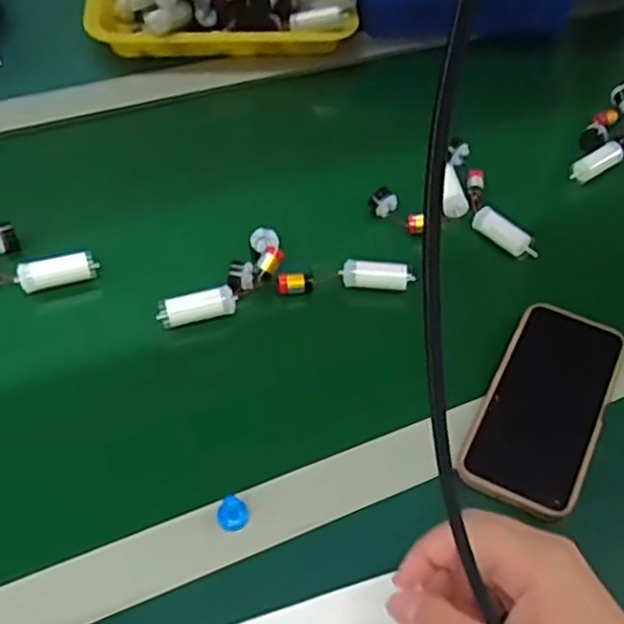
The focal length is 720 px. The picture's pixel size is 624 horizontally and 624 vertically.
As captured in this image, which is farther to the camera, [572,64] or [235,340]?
[572,64]

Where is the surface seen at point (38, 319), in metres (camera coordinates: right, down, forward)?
(-0.210, 0.007, 0.574)

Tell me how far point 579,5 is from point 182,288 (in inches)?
24.83

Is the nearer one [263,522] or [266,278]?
[263,522]

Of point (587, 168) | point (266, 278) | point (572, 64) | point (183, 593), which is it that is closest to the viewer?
point (183, 593)

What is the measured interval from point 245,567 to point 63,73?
1.778 ft

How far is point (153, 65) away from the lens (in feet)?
2.501

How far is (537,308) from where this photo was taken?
1.749ft

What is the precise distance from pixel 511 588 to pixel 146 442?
34.0cm

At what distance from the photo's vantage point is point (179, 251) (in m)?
0.573

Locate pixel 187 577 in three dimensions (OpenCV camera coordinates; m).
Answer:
(-0.077, 0.164, 0.440)

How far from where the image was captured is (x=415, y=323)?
56.4cm

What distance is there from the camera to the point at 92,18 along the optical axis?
29.03 inches

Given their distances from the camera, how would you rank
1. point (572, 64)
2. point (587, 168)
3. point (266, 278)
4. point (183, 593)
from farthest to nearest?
point (572, 64) → point (587, 168) → point (266, 278) → point (183, 593)

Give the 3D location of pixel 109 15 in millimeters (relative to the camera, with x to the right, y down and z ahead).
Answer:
(-204, -299, 770)

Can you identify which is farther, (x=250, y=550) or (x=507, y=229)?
(x=507, y=229)

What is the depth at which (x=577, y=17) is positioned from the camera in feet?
2.882

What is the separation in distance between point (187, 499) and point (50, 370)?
146 millimetres

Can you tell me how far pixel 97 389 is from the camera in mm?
573

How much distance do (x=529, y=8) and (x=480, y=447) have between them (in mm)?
579

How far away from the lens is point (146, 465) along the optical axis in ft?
1.886

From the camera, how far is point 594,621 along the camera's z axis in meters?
0.308

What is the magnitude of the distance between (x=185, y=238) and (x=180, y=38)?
0.837ft
